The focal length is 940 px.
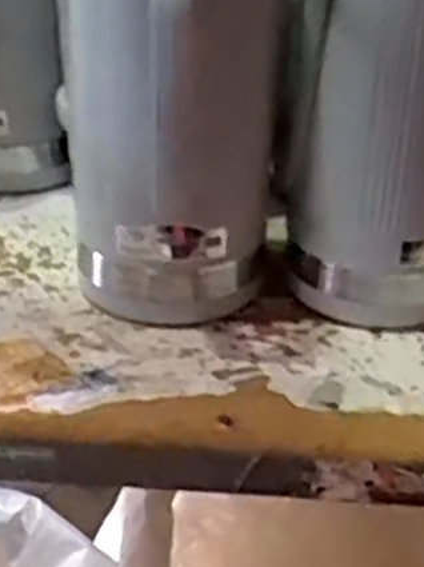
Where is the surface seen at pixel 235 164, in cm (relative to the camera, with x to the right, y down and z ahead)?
(1.9, -9.5, 75.9)

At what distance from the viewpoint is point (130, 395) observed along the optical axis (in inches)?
26.06

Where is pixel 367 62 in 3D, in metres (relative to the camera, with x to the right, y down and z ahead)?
(0.108, -0.153, 0.652)

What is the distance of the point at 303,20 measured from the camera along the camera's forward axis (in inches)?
26.45

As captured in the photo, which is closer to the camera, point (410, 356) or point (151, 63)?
point (151, 63)

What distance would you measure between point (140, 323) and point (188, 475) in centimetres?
14.8

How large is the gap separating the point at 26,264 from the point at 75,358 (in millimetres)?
160

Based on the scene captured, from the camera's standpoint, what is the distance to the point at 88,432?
24.84 inches

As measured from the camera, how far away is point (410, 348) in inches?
28.82

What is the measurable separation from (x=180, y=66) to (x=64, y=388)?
0.238 metres

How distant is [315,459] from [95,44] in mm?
321

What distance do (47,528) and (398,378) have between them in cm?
27.6

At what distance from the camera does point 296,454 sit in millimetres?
635

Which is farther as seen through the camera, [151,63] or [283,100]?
[283,100]

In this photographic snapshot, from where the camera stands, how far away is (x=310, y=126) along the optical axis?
0.724 metres

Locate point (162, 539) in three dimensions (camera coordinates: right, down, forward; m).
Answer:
(-0.042, 0.218, 0.796)

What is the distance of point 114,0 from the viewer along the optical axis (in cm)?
61.9

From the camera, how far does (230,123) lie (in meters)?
0.753

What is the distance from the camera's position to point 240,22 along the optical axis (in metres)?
0.701

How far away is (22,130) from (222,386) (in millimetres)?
377
